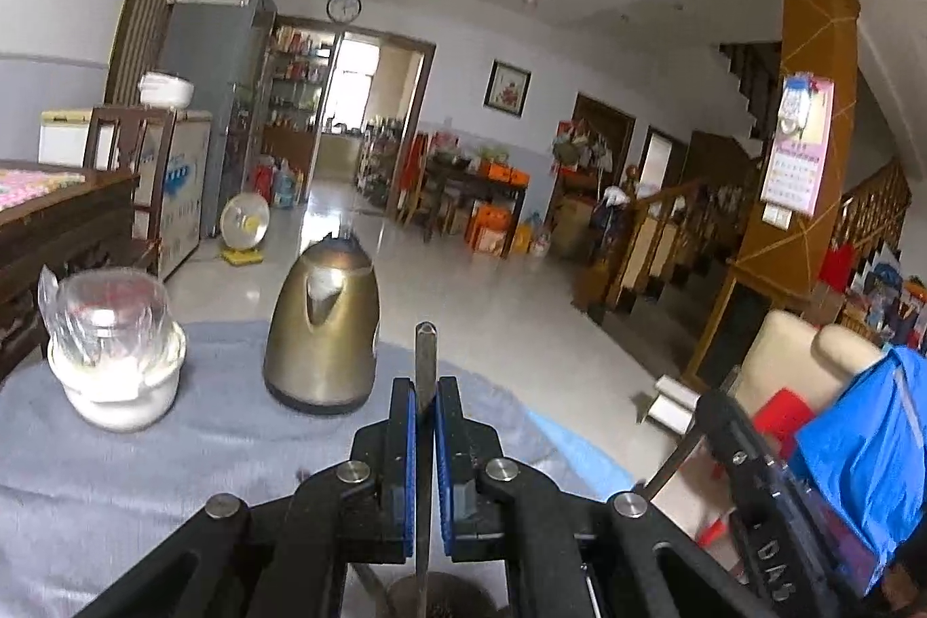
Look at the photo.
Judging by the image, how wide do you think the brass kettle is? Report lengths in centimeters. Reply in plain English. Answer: Somewhere near 13.5 centimeters.
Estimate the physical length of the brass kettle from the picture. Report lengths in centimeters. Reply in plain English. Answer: Approximately 22.7 centimeters.
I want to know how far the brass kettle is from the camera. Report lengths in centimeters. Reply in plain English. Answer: 48.1 centimeters from the camera.
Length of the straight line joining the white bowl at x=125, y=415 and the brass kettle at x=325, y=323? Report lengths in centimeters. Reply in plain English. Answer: Around 26.3 centimeters, point to point.
